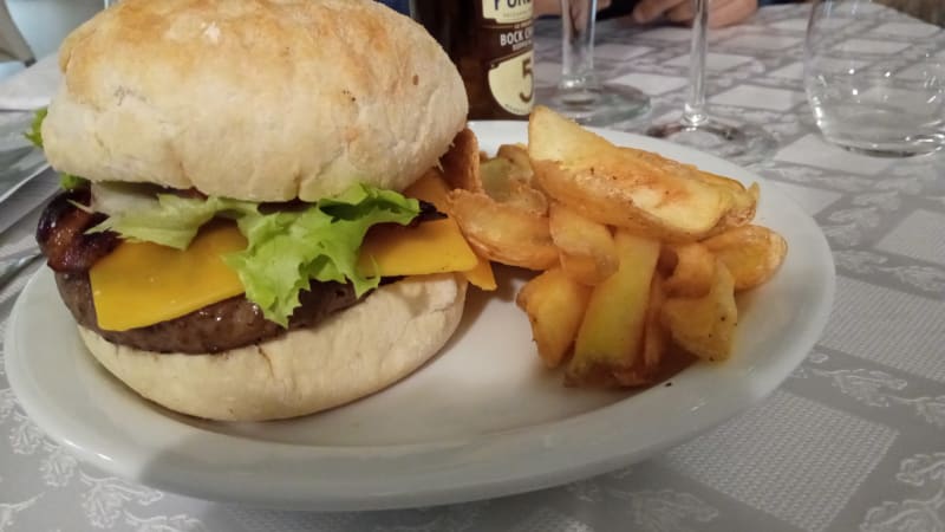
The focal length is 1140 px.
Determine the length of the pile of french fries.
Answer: The true length of the pile of french fries, not its pixel size, is 9.0cm.
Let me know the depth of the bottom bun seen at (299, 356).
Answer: The distance between the lens and the bottom bun seen at (299, 356) is 31.0cm.
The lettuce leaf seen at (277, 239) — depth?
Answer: The estimated depth of the lettuce leaf seen at (277, 239) from the camera is 30.2cm.
